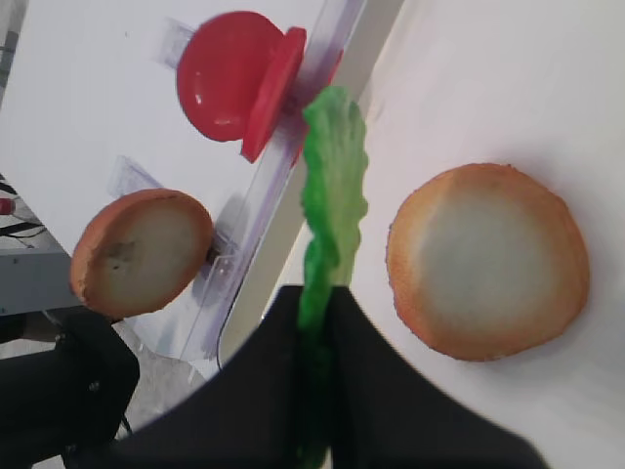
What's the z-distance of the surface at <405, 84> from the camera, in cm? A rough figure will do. 28 centimetres, roughly.
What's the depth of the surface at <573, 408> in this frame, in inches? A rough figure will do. 9 inches, roughly.
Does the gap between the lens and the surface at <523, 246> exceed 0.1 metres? Yes
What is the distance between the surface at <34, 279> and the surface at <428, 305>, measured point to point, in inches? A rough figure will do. Looks like 37 inches.
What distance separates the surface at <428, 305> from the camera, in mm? The depth is 243 millimetres.
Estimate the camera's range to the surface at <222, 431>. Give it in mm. Around 60 millimetres.
